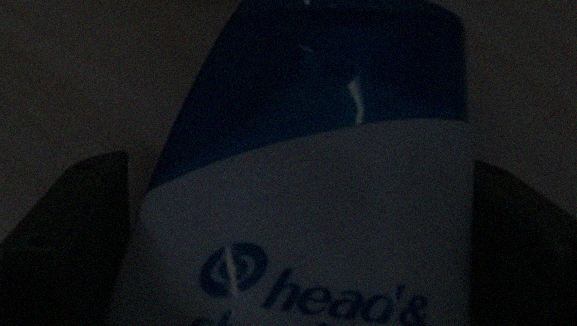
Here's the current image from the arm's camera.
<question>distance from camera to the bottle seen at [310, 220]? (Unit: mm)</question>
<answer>69 millimeters</answer>
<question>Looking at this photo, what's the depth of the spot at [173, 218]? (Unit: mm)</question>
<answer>72 millimeters</answer>
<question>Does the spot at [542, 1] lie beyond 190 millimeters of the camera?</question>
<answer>No</answer>
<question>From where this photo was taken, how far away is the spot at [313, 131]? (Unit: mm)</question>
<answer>72 millimeters</answer>
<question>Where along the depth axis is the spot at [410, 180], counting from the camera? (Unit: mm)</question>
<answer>72 millimeters</answer>
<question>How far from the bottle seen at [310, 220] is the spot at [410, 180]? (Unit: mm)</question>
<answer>15 millimeters</answer>
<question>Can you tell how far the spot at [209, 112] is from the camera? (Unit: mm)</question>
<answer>77 millimeters</answer>
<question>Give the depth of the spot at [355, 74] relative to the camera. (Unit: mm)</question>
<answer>75 millimeters</answer>
